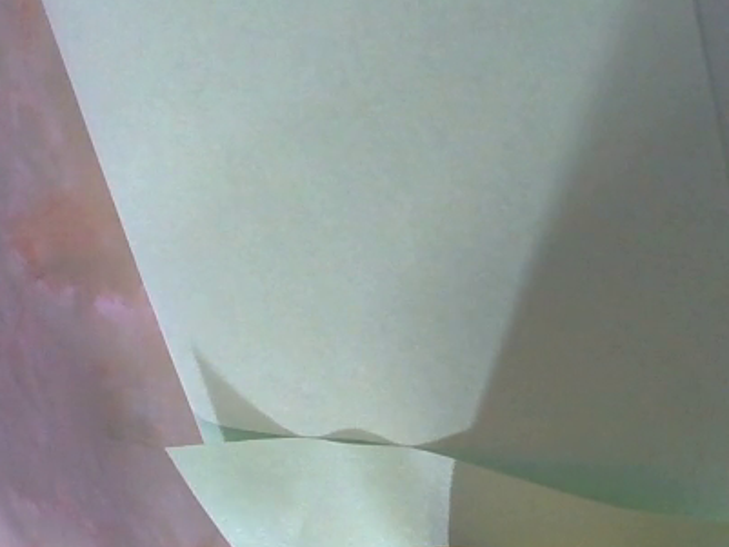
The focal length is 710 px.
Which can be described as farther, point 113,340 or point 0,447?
point 0,447

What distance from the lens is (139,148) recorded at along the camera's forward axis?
11.6cm

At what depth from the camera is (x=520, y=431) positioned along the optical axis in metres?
0.074

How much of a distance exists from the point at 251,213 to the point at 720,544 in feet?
0.227

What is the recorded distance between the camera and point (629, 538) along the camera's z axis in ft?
0.220

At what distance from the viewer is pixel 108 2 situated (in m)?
0.108

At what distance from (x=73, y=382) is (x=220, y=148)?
10.4cm

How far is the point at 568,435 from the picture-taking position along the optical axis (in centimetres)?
6.9

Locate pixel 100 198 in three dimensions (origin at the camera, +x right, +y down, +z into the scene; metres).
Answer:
(-0.047, -0.013, 0.132)

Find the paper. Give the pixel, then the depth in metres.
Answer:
[386,162], 0.077 metres

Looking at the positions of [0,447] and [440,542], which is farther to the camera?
[0,447]

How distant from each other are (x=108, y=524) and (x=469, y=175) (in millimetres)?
172

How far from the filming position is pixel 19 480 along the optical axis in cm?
26.1

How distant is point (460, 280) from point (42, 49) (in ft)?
0.312

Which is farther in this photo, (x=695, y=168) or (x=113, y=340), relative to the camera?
(x=113, y=340)

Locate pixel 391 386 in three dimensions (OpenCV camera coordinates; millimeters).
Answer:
(3, 14, 88)

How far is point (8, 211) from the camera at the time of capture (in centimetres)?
17.1

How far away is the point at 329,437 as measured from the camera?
0.101 metres
